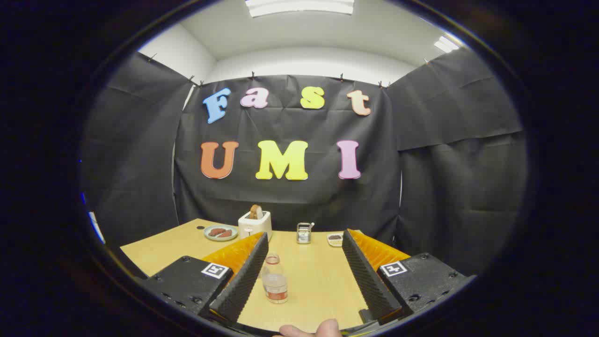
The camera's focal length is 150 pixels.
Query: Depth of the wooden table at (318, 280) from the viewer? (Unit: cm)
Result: 38.6 centimetres.
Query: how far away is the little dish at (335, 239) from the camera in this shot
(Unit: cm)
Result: 70.1 centimetres.
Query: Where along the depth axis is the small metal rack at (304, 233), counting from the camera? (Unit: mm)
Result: 713 millimetres.
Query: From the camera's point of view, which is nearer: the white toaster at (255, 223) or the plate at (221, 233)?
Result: The white toaster.
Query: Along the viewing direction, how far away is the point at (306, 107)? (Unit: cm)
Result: 106.7 centimetres.
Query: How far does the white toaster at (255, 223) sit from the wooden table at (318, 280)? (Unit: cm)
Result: 37.5 centimetres.
